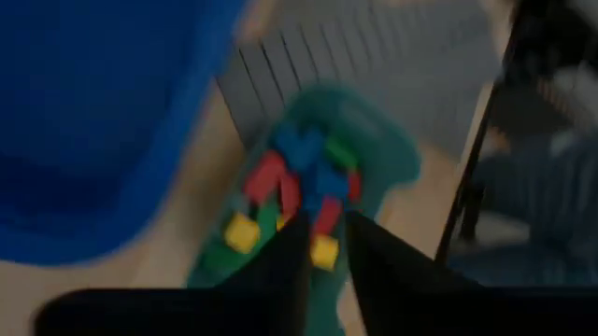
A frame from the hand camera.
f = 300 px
### Need depth of the surface at x=89, y=31 from the camera. No need to be exact.
approx. 311mm

### Estimate the real-world distance between the surface at x=311, y=198 and the surface at x=254, y=203. No need to be exact.
approx. 71mm

### Give me the depth of the surface at x=254, y=203. No need to be exact.
approx. 375mm

### Tell me whether the surface at x=114, y=261 is closer to the camera than the surface at x=403, y=60. Answer yes or no.
yes

### dist the surface at x=403, y=60 to the surface at x=89, y=31? No need to be exact.
approx. 436mm

